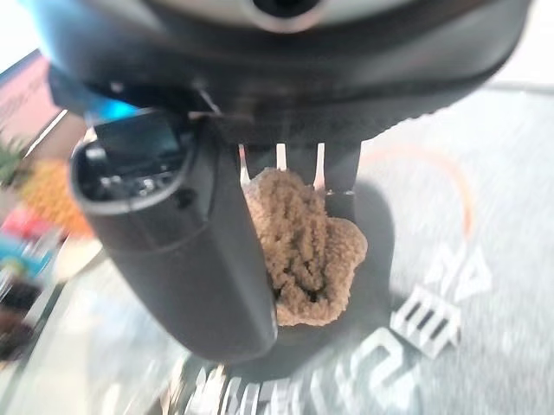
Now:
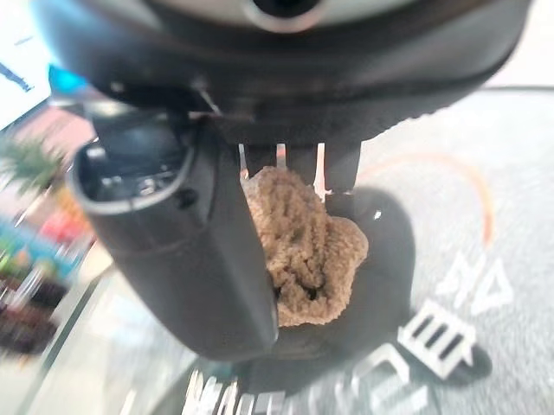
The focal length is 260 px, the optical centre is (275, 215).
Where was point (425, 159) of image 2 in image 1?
[422, 155]
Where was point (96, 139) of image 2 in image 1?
on the gripper
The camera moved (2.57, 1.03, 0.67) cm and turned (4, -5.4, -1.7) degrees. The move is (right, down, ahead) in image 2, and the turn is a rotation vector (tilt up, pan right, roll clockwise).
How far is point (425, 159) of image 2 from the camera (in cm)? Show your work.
Same point in image 1: (422, 155)
Lens distortion: small
Without the rotation = (422, 155) rotated by (-4, 5.4, 1.7) degrees = (456, 176)
Shift in x = 456 - 425 = 31 px
Pixels from centre = 456 - 275 = 181 px
Depth = (focal length * move right - pixels from centre * move ahead) / shift = (260 * 2.57 - 181 * 0.67) / 31 = (668.2 - 121.27) / 31 = 546.93 / 31 = 17.6 cm
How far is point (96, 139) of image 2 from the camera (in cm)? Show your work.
Same point in image 1: it moves with the camera, so can't triangulate
Estimated depth: about 5.8 cm
